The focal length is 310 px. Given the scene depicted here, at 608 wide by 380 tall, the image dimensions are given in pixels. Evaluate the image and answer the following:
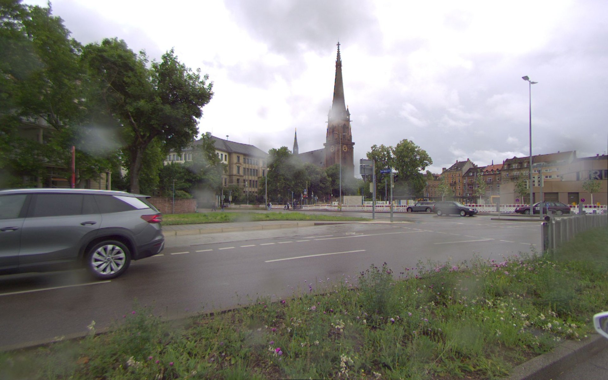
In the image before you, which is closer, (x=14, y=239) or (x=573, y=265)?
(x=14, y=239)

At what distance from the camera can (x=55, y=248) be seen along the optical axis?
5.37 m

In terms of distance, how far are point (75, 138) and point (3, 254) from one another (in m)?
28.0

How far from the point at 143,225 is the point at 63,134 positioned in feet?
95.4

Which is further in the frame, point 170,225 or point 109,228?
point 170,225

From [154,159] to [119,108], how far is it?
1766 centimetres

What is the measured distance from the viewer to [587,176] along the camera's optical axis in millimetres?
41102

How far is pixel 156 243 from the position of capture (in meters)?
6.03

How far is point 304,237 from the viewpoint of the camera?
1129cm

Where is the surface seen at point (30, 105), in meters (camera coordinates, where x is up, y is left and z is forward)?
(8.98, 29.90, 33.79)

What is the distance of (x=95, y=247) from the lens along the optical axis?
5.64 m

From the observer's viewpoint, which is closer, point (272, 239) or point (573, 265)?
point (573, 265)

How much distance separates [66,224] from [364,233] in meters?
9.31

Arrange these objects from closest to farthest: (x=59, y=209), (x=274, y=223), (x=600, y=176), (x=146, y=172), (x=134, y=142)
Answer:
(x=59, y=209) < (x=274, y=223) < (x=134, y=142) < (x=146, y=172) < (x=600, y=176)

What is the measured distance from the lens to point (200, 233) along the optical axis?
13956mm

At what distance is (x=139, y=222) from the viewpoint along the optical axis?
6071mm

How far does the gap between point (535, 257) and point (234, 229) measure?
1174 cm

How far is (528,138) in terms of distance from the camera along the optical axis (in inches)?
1155

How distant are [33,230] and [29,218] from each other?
20 cm

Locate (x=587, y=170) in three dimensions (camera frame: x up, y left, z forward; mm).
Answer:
(2708, -37215, 41196)

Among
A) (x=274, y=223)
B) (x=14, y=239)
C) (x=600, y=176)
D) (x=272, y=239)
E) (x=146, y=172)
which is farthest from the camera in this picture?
(x=600, y=176)

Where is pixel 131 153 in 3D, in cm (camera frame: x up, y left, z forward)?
(234, 1104, 1973)

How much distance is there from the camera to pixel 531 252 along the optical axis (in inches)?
249
